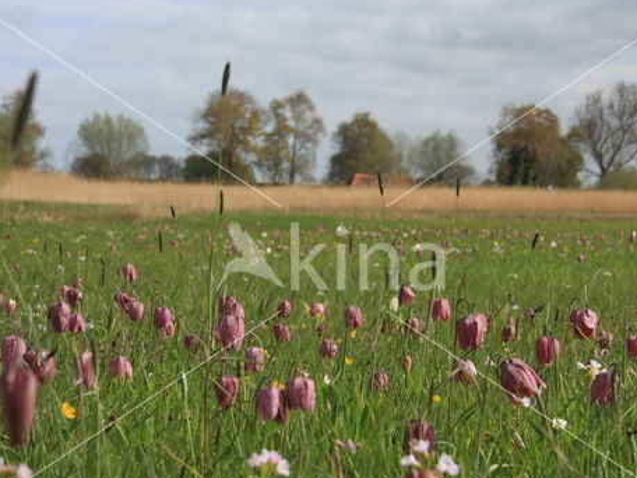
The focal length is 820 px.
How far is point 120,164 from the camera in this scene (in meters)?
36.8

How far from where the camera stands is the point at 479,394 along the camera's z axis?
229 centimetres

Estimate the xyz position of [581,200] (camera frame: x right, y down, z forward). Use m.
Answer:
(8.95, -1.31, 27.66)

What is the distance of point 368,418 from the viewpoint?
2.36m

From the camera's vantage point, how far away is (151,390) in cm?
261

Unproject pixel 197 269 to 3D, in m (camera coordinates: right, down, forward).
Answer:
(-1.00, 0.25, 6.75)

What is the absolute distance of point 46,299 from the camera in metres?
4.37

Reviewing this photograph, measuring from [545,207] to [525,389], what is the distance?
1020 inches

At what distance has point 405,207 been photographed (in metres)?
23.8

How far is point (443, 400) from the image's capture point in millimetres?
2573

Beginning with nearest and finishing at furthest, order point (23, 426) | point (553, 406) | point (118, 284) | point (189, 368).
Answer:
point (23, 426), point (553, 406), point (189, 368), point (118, 284)

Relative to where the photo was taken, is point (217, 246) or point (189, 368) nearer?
point (189, 368)

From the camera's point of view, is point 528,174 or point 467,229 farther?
point 528,174

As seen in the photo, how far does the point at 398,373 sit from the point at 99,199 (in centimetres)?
2171

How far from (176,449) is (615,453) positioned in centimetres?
116

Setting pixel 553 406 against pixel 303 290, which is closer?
pixel 553 406

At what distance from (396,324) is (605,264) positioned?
5690mm

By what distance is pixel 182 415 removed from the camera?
7.47 feet

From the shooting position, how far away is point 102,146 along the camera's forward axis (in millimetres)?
40327

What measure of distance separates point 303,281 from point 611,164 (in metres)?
49.4

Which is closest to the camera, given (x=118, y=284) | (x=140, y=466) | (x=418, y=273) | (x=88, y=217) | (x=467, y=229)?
(x=140, y=466)

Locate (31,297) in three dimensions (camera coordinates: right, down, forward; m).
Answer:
(-1.61, 0.33, 4.61)

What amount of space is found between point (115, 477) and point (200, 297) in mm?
2868
